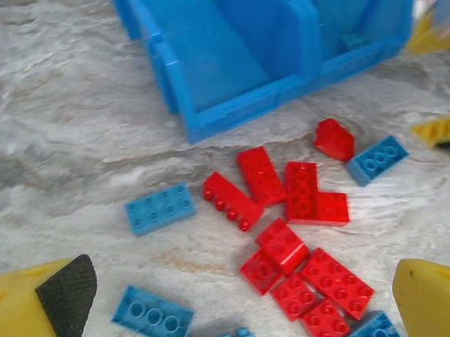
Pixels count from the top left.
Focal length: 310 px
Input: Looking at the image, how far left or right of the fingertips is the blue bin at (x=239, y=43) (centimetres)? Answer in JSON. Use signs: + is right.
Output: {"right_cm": -0.3}
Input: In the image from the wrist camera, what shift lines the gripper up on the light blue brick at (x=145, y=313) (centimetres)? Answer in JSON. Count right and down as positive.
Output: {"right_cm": -8.2, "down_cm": 16.0}
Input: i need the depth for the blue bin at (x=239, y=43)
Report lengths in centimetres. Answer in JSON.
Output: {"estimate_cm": 42.7}
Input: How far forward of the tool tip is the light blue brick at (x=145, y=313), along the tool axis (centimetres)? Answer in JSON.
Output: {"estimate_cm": 11.0}
